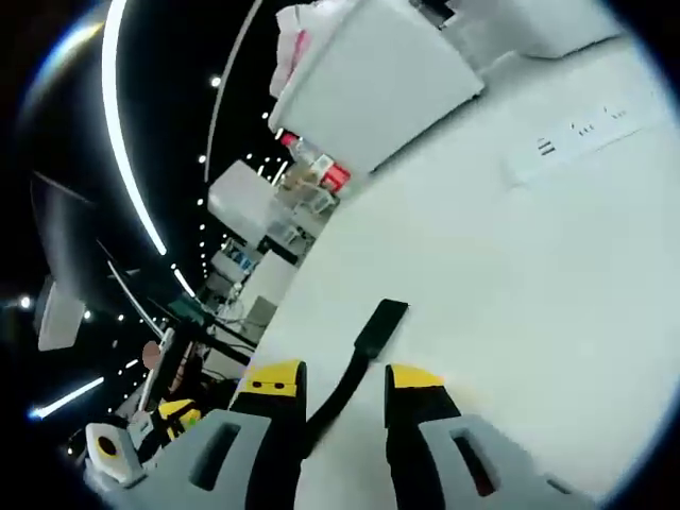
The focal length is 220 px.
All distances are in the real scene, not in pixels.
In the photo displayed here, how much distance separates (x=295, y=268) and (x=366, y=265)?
68.13 inches

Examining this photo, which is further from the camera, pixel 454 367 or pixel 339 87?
pixel 339 87

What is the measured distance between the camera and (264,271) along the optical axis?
173.8 cm

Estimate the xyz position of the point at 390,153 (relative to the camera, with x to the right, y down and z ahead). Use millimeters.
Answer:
(82, -213, 428)

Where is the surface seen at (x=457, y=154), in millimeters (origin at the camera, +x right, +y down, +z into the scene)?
(124, -118, 221)

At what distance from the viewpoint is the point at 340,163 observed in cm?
49.0

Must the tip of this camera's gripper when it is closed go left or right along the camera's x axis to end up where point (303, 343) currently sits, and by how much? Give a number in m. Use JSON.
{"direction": "left", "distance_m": 0.066}

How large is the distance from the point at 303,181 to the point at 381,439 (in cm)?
310.3

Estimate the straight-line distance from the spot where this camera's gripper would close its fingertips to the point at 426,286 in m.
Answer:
0.056

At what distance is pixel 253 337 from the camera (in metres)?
1.508

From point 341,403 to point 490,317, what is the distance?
112 mm

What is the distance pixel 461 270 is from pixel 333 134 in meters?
0.413

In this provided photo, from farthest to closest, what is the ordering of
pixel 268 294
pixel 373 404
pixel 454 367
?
pixel 268 294
pixel 373 404
pixel 454 367

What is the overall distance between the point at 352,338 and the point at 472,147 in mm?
234

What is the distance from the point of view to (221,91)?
1.983 meters

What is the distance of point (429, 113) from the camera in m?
0.322

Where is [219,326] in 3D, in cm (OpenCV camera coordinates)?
(-82.5, 44.3, 118.7)

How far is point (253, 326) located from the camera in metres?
1.533

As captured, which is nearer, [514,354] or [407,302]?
[514,354]

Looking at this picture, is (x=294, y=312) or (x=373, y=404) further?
(x=294, y=312)

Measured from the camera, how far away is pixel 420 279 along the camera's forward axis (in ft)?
0.511

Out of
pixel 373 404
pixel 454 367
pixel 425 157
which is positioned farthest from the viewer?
pixel 425 157

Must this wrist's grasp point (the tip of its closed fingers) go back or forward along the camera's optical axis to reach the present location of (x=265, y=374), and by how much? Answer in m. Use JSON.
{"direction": "back", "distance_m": 0.044}

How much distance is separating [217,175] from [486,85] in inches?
193.45

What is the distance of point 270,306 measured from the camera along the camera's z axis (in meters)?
1.647

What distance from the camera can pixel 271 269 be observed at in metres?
1.776

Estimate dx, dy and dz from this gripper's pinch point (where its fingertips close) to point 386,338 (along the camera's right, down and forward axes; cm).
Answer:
(1.2, -0.1, 1.3)
